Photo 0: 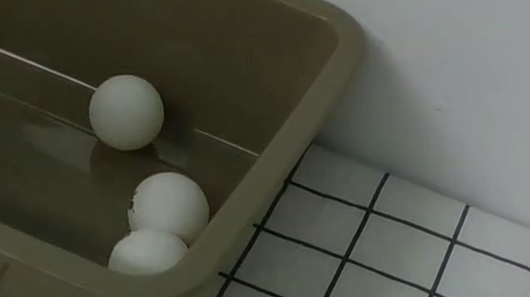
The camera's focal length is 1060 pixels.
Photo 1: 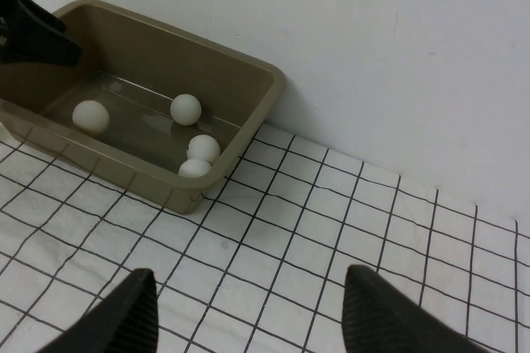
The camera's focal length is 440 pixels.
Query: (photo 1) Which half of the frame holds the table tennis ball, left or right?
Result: left
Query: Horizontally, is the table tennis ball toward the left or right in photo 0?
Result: left
